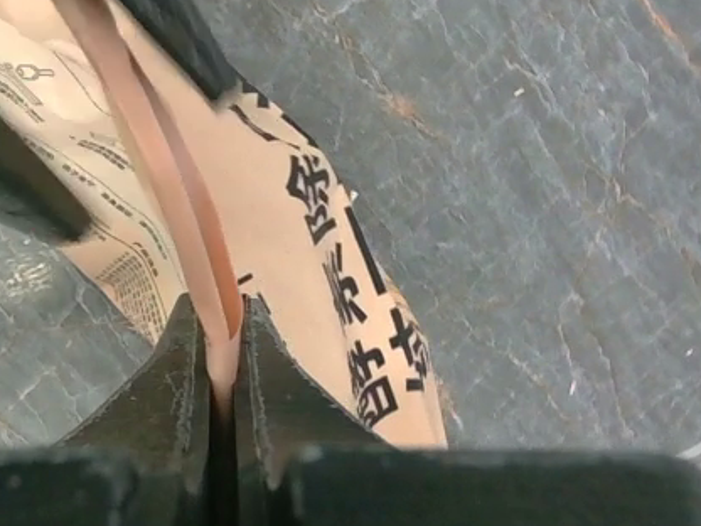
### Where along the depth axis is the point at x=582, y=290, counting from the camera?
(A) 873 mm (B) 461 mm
(B) 461 mm

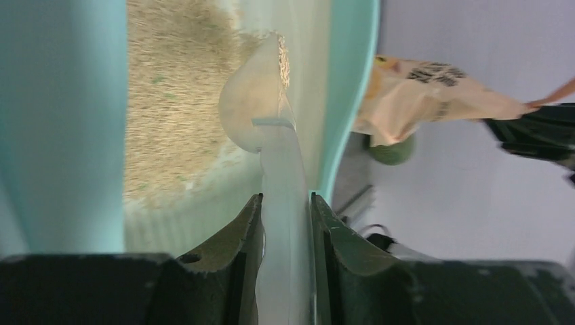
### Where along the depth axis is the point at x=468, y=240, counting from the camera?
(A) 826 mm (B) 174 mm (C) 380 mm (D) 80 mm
(A) 826 mm

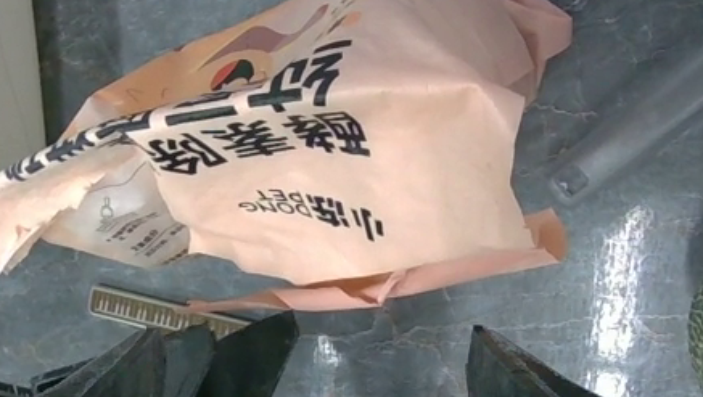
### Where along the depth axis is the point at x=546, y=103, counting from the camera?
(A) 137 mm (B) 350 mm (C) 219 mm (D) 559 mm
(B) 350 mm

